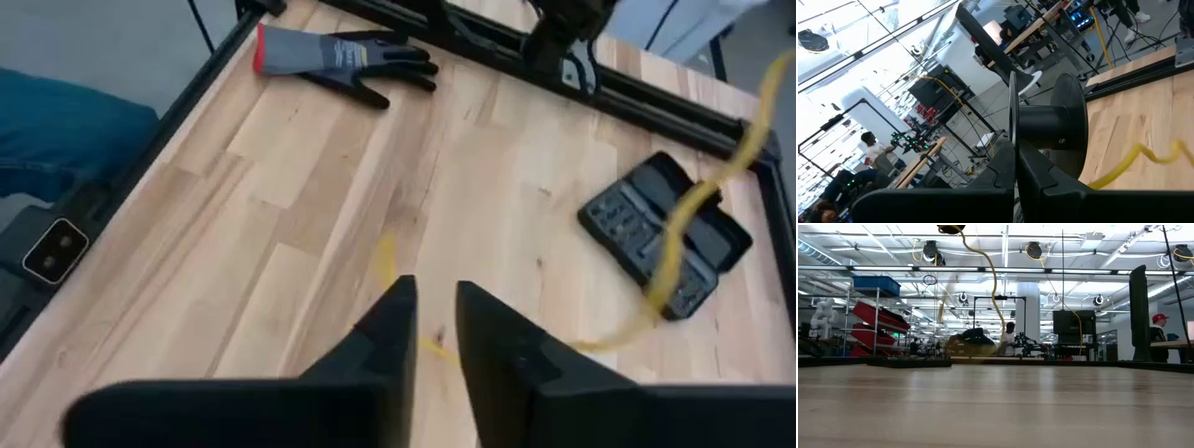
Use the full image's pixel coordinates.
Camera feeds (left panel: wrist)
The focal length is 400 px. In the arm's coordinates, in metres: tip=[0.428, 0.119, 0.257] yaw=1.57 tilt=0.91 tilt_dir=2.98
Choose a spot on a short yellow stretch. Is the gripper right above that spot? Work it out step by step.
Short yellow stretch: at (387, 264)
Going straight down, the gripper lands at: (352, 406)
Offset right in the picture ≈ 0.026 m
Offset up in the picture ≈ 0.127 m
Picture right, in the arm's axes = (cos(yaw), sin(yaw)) = (cos(1.57), sin(1.57)) = (0.001, 1.000)
Picture up, in the arm's axes = (-sin(yaw), cos(yaw)) = (-1.000, 0.001)
Move = offset right · picture right + offset up · picture up = 0.026 · (0.001, 1.000) + 0.127 · (-1.000, 0.001) = (-0.127, 0.026) m
Goal = tip + move = (0.428, 0.119) + (-0.127, 0.026) = (0.301, 0.145) m
Distance to move = √((-0.127)² + 0.026²) = 0.130 m
Lined up (within 0.02 m)? 0.130 ≥ 0.02, so no
